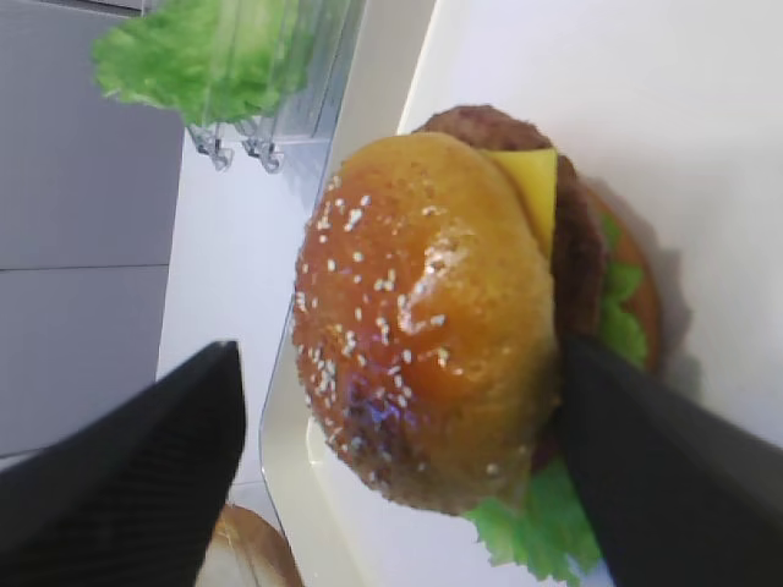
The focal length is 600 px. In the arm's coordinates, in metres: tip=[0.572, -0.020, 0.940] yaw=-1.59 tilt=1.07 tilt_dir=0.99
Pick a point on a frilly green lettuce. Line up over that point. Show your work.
Frilly green lettuce: at (545, 527)
Where the gripper would land: (397, 403)
Gap right in the picture ≈ -0.019 m (as if seen from straight overhead; perspective puts the point's pixel right of the landing spot)
Gap up in the picture ≈ -0.038 m
Picture right, in the arm's axes = (cos(yaw), sin(yaw)) = (cos(-1.59), sin(-1.59)) = (-0.019, -1.000)
Picture up, in the arm's axes = (-sin(yaw), cos(yaw)) = (1.000, -0.019)
Move = gap right × picture right + gap up × picture up = -0.019 × (-0.019, -1.000) + (-0.038) × (1.000, -0.019) = (-0.038, 0.020) m
Goal = tip + move = (0.572, -0.020) + (-0.038, 0.020) = (0.534, 0.000) m
Distance to move = √((-0.038)² + 0.020²) = 0.043 m
Already lined up (within 0.02 m)? 0.043 ≥ 0.02, so no
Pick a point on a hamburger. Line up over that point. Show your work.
Hamburger: at (428, 318)
Where the gripper would land: (397, 403)
Gap right in the picture ≈ 0.012 m
Gap up in the picture ≈ 0.016 m
Picture right, in the arm's axes = (cos(yaw), sin(yaw)) = (cos(-1.59), sin(-1.59)) = (-0.019, -1.000)
Picture up, in the arm's axes = (-sin(yaw), cos(yaw)) = (1.000, -0.019)
Move = gap right × picture right + gap up × picture up = 0.012 × (-0.019, -1.000) + 0.016 × (1.000, -0.019) = (0.016, -0.012) m
Goal = tip + move = (0.572, -0.020) + (0.016, -0.012) = (0.588, -0.032) m
Distance to move = √(0.016² + (-0.012)²) = 0.02000 m
Already lined up (within 0.02 m)? 0.02000 ≥ 0.02, so no
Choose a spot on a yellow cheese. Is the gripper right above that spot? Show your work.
Yellow cheese: at (535, 188)
Where the gripper would land: (397, 403)
Gap right in the picture ≈ 0.016 m
Gap up in the picture ≈ 0.044 m
Picture right, in the arm's axes = (cos(yaw), sin(yaw)) = (cos(-1.59), sin(-1.59)) = (-0.019, -1.000)
Picture up, in the arm's axes = (-sin(yaw), cos(yaw)) = (1.000, -0.019)
Move = gap right × picture right + gap up × picture up = 0.016 × (-0.019, -1.000) + 0.044 × (1.000, -0.019) = (0.044, -0.017) m
Goal = tip + move = (0.572, -0.020) + (0.044, -0.017) = (0.616, -0.037) m
Distance to move = √(0.044² + (-0.017)²) = 0.047 m
Lined up (within 0.02 m)? 0.047 ≥ 0.02, so no
